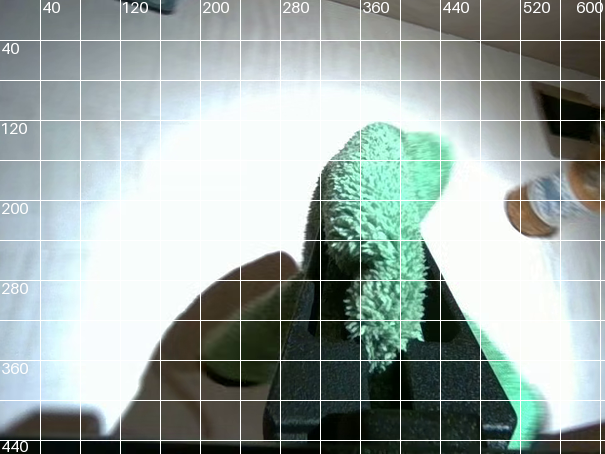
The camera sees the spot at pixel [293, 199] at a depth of 408 millimeters.
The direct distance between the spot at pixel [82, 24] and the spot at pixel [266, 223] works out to 254 millimeters.
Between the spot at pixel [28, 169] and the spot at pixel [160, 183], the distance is 98 millimeters.
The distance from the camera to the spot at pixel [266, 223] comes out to 391 millimeters.
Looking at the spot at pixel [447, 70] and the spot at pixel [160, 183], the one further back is the spot at pixel [447, 70].
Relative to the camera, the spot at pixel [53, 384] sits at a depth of 296 millimeters.
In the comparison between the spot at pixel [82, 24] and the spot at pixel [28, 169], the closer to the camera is the spot at pixel [28, 169].
